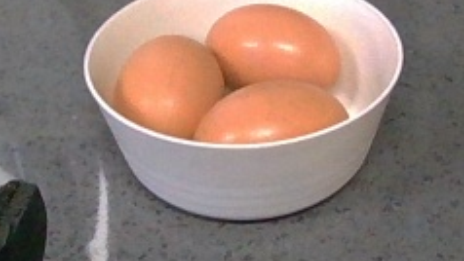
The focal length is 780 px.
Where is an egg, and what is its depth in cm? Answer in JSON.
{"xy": [266, 111], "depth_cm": 26.5}
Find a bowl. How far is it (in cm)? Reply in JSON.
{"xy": [266, 180], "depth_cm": 25.8}
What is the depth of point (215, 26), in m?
0.326
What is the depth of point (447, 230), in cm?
27.6
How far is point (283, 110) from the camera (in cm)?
26.6
